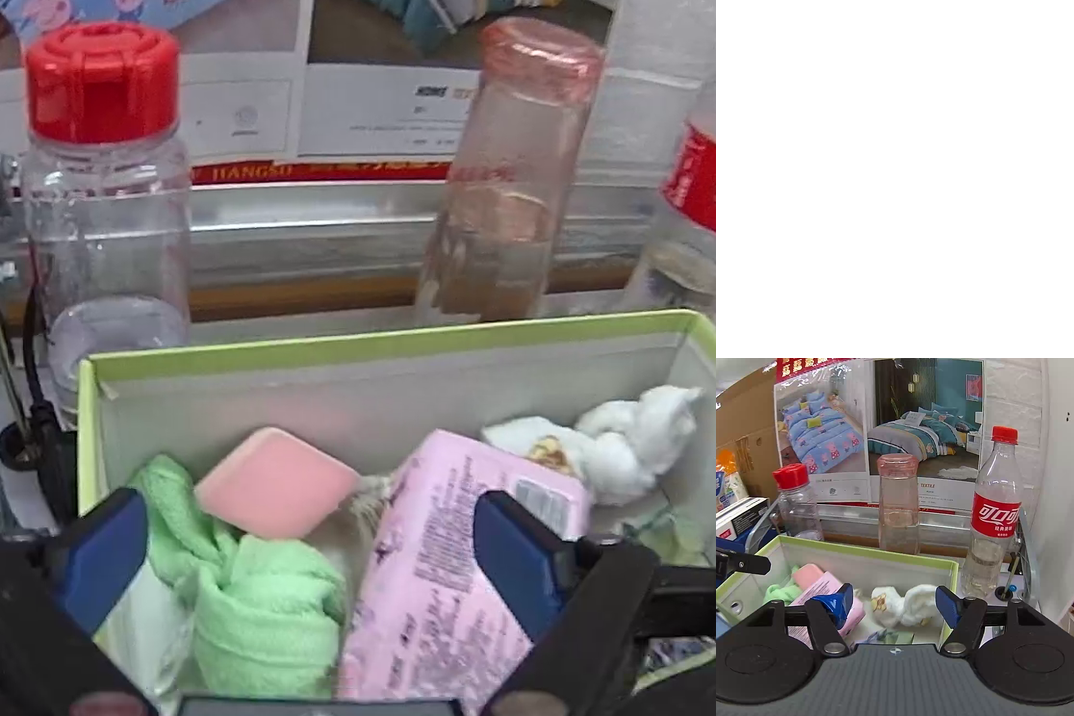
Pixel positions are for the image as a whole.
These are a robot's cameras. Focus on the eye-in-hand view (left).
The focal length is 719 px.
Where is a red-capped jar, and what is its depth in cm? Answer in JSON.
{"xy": [108, 199], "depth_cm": 24.7}
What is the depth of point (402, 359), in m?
0.29
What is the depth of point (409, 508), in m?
0.24
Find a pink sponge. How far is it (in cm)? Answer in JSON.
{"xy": [277, 483], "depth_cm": 27.3}
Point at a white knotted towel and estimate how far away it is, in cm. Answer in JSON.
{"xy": [618, 440], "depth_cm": 30.1}
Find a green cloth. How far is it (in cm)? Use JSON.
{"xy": [257, 598], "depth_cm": 22.3}
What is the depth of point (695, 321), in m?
0.31
